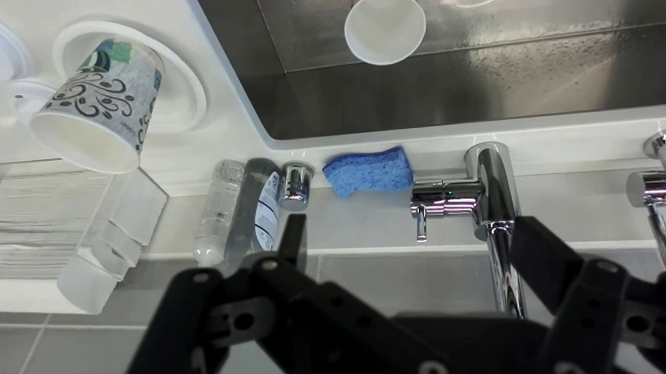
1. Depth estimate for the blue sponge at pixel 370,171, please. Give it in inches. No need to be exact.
Somewhere near 20 inches.
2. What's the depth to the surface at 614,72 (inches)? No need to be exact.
It's about 19 inches away.
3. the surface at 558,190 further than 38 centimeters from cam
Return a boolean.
true
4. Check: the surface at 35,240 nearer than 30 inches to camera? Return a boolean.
true
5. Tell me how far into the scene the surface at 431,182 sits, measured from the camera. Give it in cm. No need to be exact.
Estimated at 46 centimeters.
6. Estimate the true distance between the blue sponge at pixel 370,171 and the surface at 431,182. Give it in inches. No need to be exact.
About 3 inches, straight-line.
